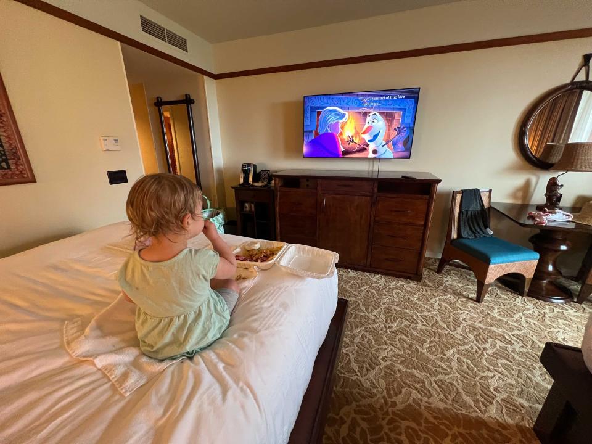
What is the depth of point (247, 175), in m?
2.90
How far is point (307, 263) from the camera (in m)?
1.35
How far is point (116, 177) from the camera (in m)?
2.06
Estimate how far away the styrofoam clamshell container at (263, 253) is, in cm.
138.3
